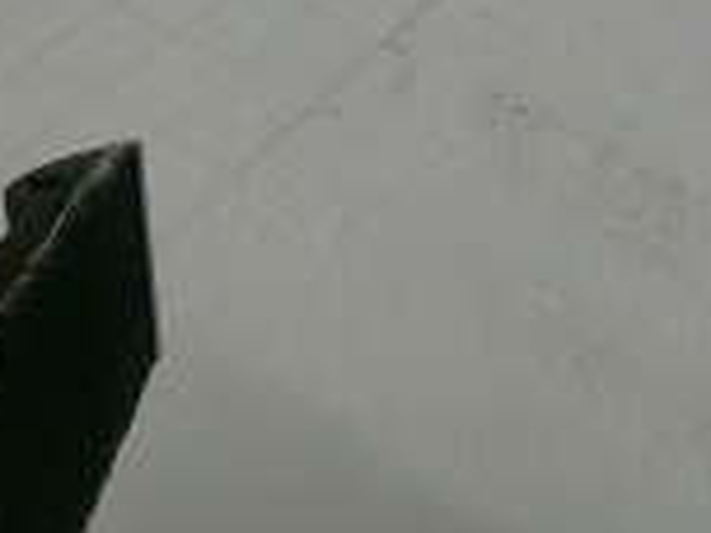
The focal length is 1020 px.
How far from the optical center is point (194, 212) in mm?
192

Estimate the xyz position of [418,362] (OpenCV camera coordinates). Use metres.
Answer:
(0.011, 0.016, 0.170)

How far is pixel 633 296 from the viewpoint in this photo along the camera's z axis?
0.176 m

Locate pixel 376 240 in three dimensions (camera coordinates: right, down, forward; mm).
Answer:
(4, -5, 186)

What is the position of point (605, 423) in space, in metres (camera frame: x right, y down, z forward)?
(0.040, 0.024, 0.162)

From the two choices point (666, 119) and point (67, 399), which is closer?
point (67, 399)

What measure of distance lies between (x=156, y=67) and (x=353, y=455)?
10.0 cm

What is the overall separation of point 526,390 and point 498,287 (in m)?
0.021

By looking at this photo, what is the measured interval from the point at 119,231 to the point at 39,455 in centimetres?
2.6

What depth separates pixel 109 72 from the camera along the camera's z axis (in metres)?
0.216

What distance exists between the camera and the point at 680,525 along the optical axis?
0.151 m

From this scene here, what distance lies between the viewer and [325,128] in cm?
20.3

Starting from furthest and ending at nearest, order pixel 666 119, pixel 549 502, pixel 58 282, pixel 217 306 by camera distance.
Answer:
pixel 666 119 > pixel 217 306 > pixel 549 502 > pixel 58 282

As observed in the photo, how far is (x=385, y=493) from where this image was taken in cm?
15.7

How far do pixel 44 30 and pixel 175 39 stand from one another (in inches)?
1.18

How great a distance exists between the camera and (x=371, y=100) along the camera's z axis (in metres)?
0.208

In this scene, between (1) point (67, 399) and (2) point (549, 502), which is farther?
(2) point (549, 502)

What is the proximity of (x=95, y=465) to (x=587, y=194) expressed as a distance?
0.406 ft

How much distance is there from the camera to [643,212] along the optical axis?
18.8 cm

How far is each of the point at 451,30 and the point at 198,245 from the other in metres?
0.077

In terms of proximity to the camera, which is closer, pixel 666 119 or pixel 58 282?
pixel 58 282

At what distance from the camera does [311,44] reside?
8.64 inches

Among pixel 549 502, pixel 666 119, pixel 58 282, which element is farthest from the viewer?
pixel 666 119
